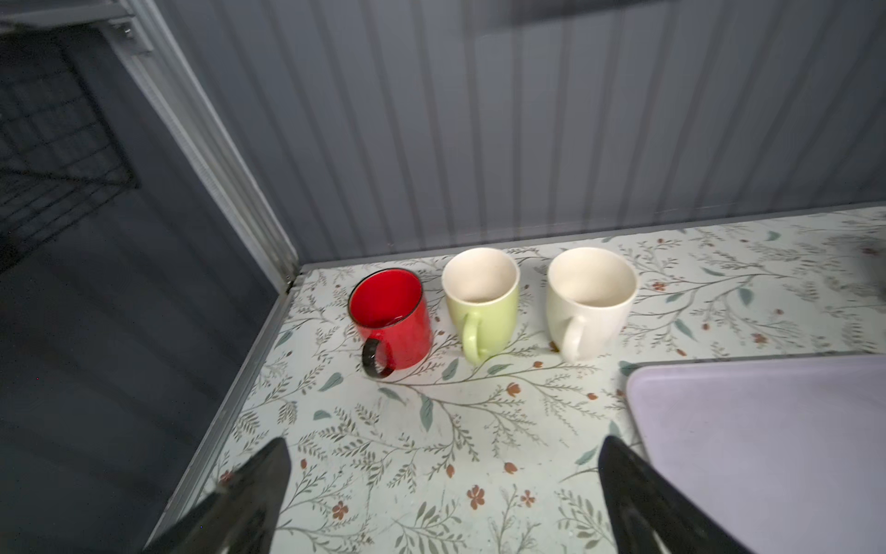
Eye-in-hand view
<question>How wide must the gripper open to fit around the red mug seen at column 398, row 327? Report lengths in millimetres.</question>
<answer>76</answer>
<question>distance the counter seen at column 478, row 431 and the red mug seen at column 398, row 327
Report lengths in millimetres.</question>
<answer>130</answer>
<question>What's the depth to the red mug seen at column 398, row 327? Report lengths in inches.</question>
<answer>12.8</answer>
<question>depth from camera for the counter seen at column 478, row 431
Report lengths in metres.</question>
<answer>0.319</answer>
